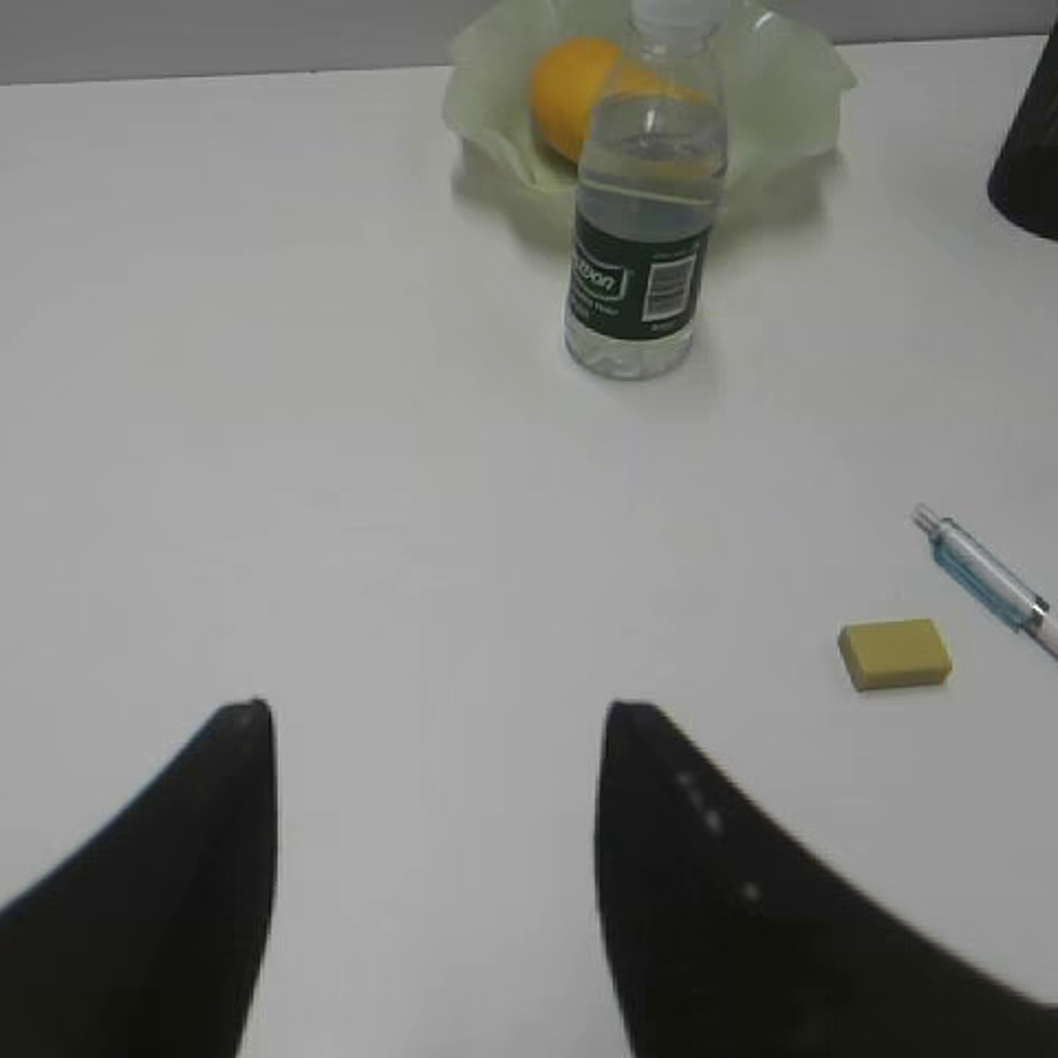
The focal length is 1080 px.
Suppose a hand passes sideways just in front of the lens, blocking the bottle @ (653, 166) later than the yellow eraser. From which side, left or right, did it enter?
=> Right.
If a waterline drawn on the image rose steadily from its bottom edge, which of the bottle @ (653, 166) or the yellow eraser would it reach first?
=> The yellow eraser.
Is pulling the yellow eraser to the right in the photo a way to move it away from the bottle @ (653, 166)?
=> Yes.
